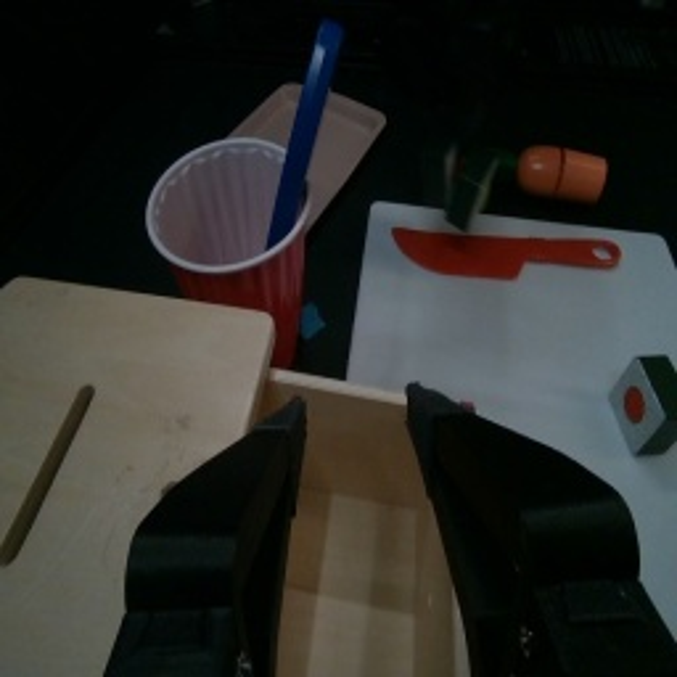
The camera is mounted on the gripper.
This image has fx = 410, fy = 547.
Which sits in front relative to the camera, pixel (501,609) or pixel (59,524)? pixel (501,609)
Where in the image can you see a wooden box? (133,398)
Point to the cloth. Cloth not found
